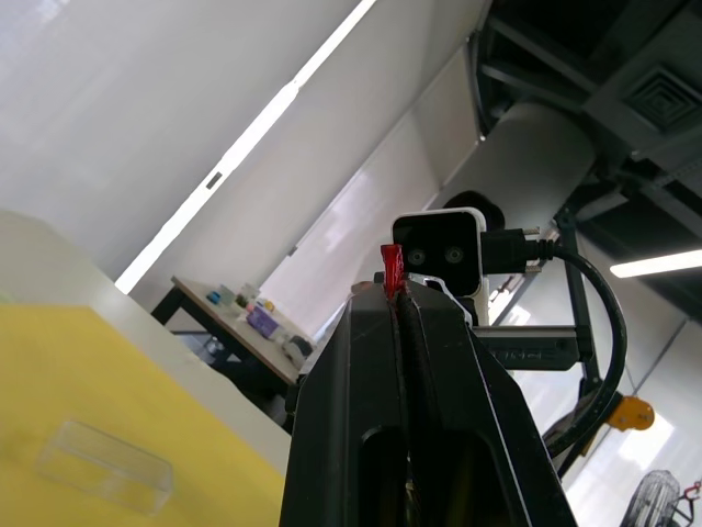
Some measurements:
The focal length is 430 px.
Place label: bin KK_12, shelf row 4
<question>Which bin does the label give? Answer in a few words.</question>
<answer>Bin KK_12</answer>
<question>distance camera the point at (76, 94)
(Unit: cm)</question>
<answer>82.8 centimetres</answer>
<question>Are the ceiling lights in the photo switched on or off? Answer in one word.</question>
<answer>On</answer>
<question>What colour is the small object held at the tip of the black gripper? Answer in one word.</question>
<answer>Red</answer>
<question>The point at (445, 329) — depth in cm?</question>
<answer>7.2 centimetres</answer>
<question>What is the Euclidean distance between the point at (362, 333) and the red fuse located at (392, 267) in cm?</question>
<answer>2.9 centimetres</answer>
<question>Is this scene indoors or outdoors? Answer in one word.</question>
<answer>Indoors</answer>
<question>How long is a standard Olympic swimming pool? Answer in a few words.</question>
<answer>50 metres</answer>
